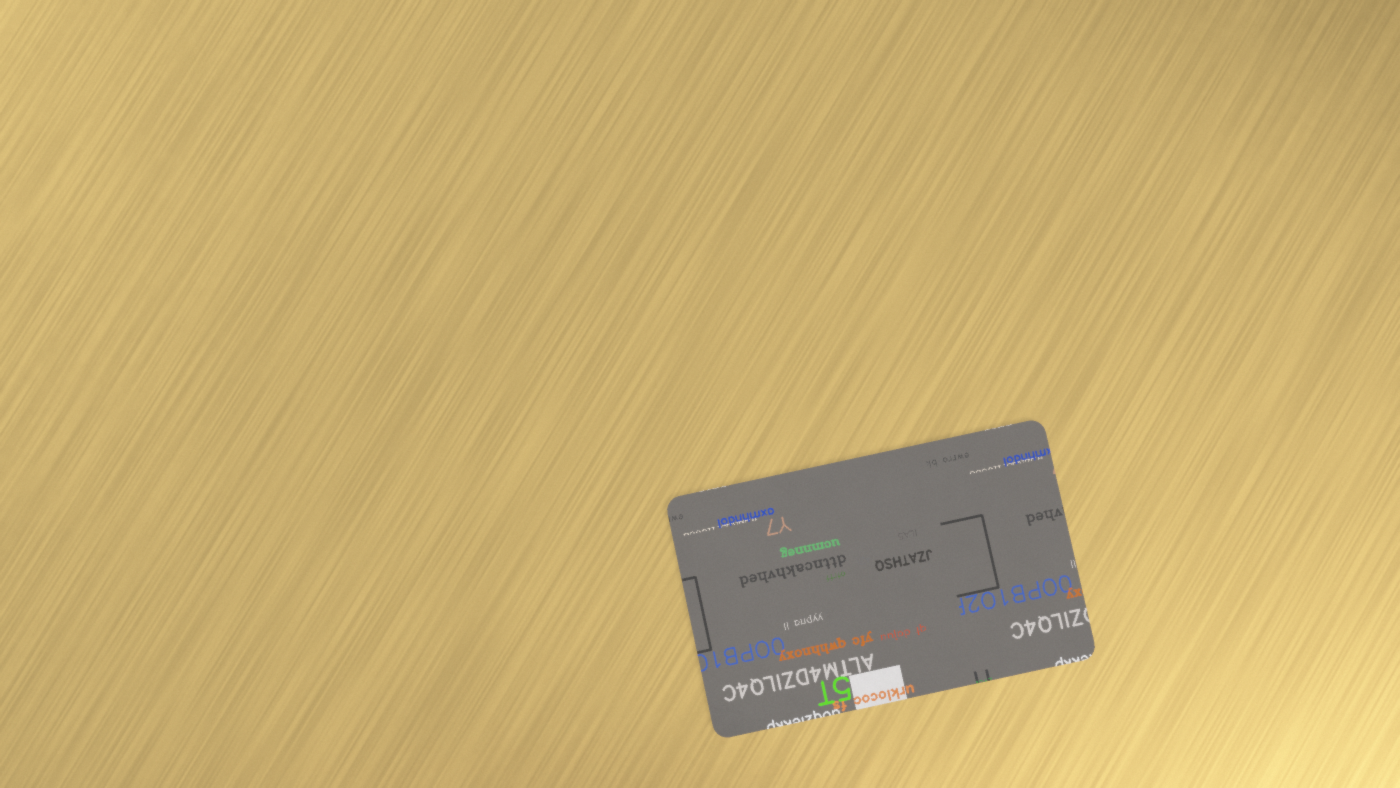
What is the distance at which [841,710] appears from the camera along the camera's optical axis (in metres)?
0.370

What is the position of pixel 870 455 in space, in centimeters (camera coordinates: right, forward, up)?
(3.8, 37.4, -1.4)

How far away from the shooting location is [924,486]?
373mm

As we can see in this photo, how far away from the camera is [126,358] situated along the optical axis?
376 millimetres

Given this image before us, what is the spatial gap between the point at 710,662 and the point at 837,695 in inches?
1.13

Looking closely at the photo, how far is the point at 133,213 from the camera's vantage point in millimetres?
379

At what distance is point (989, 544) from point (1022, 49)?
112 millimetres

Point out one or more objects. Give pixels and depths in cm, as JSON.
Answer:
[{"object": "card", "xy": [880, 578], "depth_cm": 37.2}]

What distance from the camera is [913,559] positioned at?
372 millimetres

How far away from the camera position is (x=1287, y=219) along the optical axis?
37.9 cm

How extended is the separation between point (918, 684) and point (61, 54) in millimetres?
239

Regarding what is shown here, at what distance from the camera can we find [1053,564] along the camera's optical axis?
372mm

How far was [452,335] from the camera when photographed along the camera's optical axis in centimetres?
37.7

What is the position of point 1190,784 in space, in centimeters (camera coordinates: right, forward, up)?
(10.8, 36.9, -8.6)

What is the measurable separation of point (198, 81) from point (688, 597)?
0.161 meters
